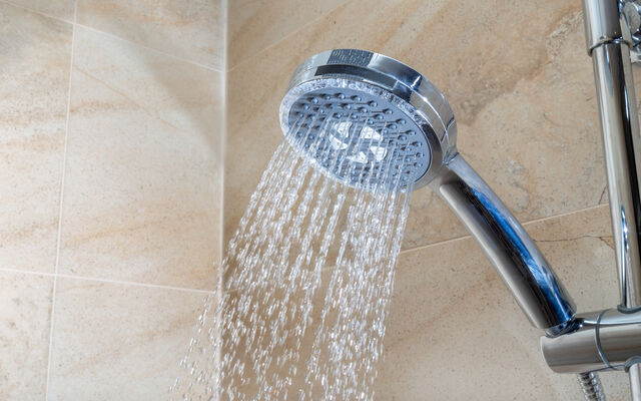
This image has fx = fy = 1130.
Please work out how wide the shower head rim is.
1. 1 centimetre
2. 4 centimetres
3. 9 centimetres
4. 2 centimetres
3. 9 centimetres
What distance is the shower head rim from the camera at?
1. 106 centimetres
2. 39 centimetres
3. 23 centimetres
4. 64 centimetres
4. 64 centimetres
How wide does the hand have to open to take the shower head nozzle?
1. 32 centimetres
2. 10 centimetres
3. 15 centimetres
4. 22 centimetres
2. 10 centimetres
width of the shower handle at [507, 247]? Measure in centimeters. Roughly is fine.
3 centimetres
The shower head rim at [391, 83] from the shower head nozzle at [369, 119], distance?
1. 13 centimetres
2. 2 centimetres
3. 4 centimetres
4. 7 centimetres
3. 4 centimetres
